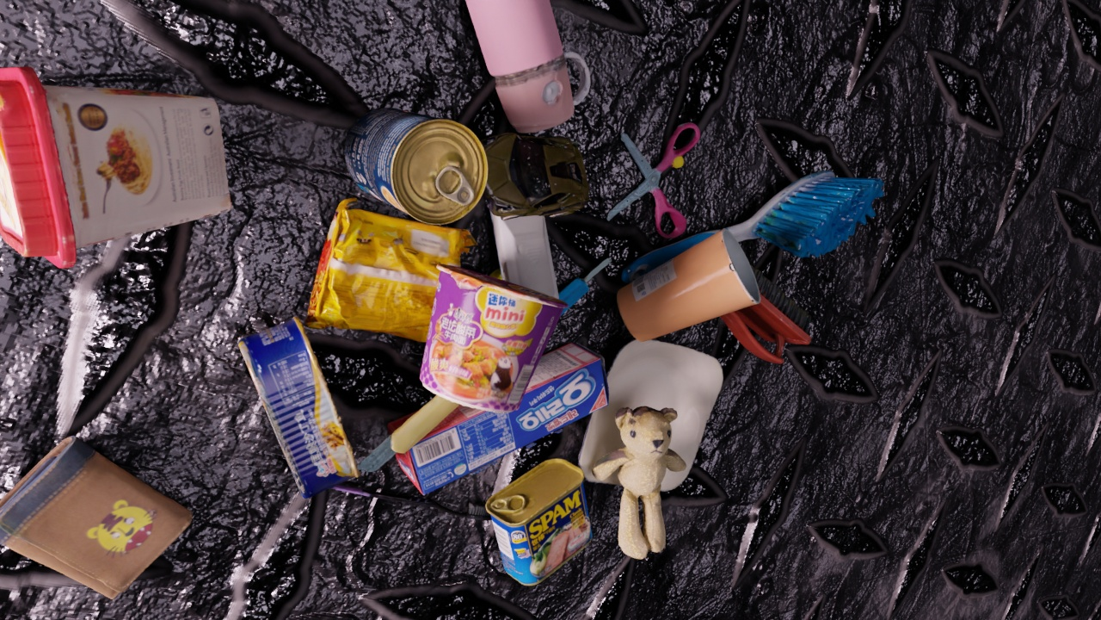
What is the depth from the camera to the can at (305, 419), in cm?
63.2
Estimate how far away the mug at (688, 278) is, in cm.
76.6
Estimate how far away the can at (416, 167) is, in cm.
60.7
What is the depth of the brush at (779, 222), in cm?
84.1
